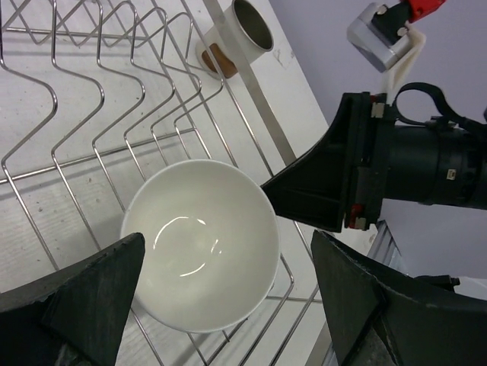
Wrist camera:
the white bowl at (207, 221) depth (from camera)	24 cm
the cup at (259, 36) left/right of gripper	right
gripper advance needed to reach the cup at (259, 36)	35 cm
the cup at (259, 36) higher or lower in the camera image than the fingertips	higher
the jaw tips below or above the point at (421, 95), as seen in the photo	below
